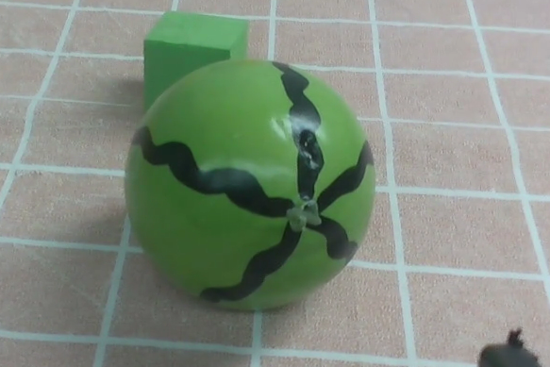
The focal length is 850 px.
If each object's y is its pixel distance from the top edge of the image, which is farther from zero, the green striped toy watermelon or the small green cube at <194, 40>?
The green striped toy watermelon.
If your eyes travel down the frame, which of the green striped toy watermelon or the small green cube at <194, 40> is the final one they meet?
The green striped toy watermelon.
